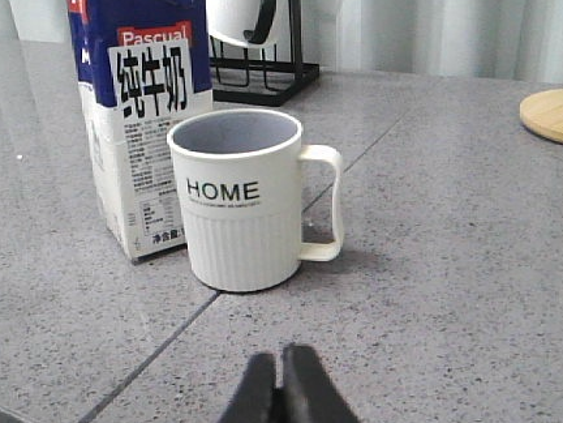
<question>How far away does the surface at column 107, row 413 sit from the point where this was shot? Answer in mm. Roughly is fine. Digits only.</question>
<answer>322</answer>
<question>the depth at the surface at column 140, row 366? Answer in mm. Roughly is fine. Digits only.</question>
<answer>351</answer>
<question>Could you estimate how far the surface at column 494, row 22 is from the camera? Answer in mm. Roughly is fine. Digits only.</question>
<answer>765</answer>
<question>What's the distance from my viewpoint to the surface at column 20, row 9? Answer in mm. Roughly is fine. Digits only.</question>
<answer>1097</answer>
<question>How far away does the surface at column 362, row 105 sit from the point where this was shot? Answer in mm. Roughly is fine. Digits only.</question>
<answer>713</answer>
